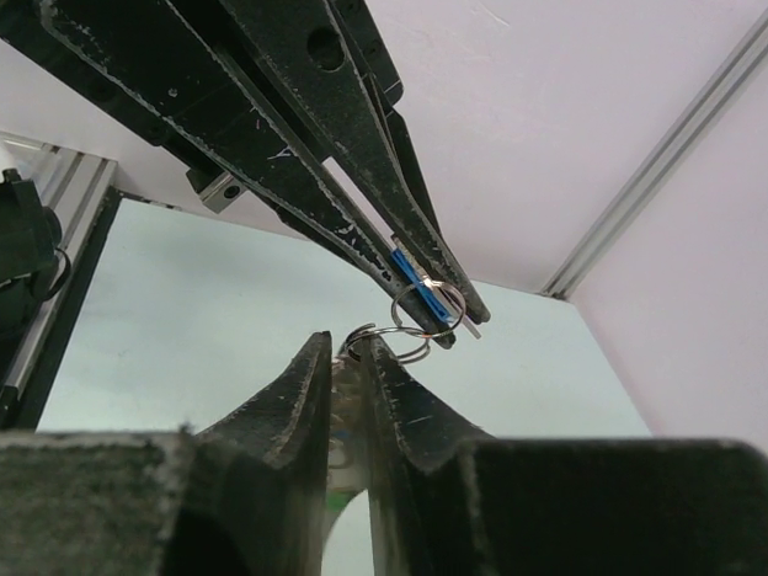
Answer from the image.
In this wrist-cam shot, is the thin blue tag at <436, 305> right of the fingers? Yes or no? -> yes
